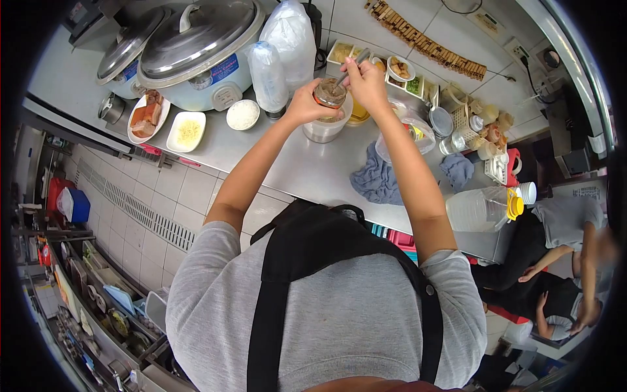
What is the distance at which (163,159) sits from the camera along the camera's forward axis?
45.93 inches

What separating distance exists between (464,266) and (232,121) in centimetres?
66.0

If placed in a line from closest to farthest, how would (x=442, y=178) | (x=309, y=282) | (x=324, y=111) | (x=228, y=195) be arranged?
(x=309, y=282), (x=228, y=195), (x=324, y=111), (x=442, y=178)

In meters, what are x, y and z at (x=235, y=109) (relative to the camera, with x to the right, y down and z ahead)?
(-0.252, -0.266, 0.539)

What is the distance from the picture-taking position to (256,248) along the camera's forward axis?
243mm

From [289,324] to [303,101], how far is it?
0.386m

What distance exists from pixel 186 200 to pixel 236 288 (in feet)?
4.822

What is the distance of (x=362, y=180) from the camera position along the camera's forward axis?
0.608 meters

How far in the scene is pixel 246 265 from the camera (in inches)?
8.44

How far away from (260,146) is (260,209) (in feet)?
3.510

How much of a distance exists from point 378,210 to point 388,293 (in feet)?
1.460

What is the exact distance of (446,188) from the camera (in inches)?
26.07

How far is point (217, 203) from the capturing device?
341 millimetres

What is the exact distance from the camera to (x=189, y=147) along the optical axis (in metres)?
0.569

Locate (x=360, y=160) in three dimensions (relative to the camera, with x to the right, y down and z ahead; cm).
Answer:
(14.9, -12.3, 68.2)

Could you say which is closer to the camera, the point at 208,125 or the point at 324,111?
the point at 324,111

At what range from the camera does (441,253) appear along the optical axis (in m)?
0.251

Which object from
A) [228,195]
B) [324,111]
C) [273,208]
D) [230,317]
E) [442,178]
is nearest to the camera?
[230,317]

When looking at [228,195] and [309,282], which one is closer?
[309,282]

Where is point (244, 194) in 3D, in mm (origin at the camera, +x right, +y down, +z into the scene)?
(-138, -4, 360)

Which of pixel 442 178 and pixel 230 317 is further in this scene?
pixel 442 178

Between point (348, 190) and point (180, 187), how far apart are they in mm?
1364

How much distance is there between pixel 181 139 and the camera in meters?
0.566
